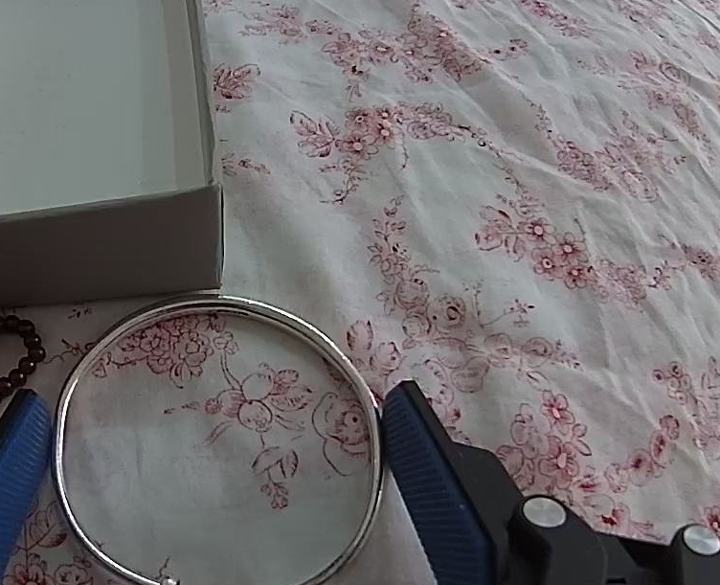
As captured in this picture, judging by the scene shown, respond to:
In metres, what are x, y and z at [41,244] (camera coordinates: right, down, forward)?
(-0.063, -0.009, 0.106)

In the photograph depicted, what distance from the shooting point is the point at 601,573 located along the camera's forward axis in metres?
0.068

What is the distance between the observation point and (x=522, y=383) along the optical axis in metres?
0.139

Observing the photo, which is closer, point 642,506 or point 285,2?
point 642,506

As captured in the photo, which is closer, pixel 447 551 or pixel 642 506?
pixel 447 551

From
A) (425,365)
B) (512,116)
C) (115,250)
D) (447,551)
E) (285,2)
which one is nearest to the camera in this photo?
(447,551)

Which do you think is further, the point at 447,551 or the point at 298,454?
the point at 298,454

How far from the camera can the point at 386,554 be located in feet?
0.367

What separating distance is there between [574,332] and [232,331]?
8.9 centimetres

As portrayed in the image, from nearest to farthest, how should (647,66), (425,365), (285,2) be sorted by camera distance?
(425,365), (285,2), (647,66)

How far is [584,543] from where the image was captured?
0.073 meters

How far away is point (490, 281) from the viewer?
15.4cm

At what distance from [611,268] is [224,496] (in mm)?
125

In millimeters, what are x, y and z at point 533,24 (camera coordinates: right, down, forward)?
(86, -119, 246)

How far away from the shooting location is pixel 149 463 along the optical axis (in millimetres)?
113

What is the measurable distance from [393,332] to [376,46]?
122mm

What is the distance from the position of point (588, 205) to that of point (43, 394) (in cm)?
16.4

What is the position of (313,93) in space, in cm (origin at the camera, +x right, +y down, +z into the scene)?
(-1.4, -6.6, 18.8)

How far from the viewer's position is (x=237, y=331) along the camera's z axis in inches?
5.28

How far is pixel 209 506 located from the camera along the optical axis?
0.111 m

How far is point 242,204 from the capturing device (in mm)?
155

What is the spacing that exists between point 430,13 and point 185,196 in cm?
16.9

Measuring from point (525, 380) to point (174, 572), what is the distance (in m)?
0.090
